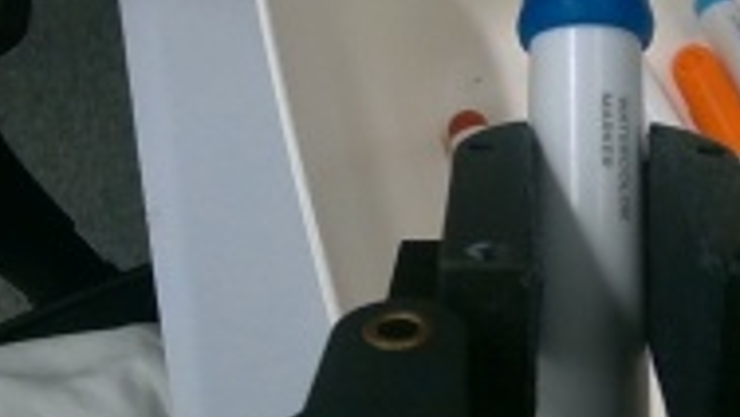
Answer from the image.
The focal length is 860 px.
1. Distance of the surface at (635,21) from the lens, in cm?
About 9 cm.
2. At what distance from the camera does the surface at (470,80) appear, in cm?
About 31 cm.
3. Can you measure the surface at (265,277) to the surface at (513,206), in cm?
About 24 cm.
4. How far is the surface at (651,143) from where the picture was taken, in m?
About 0.09 m.
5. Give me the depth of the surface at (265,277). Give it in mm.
About 317 mm.
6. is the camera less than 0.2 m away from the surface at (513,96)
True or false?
False.
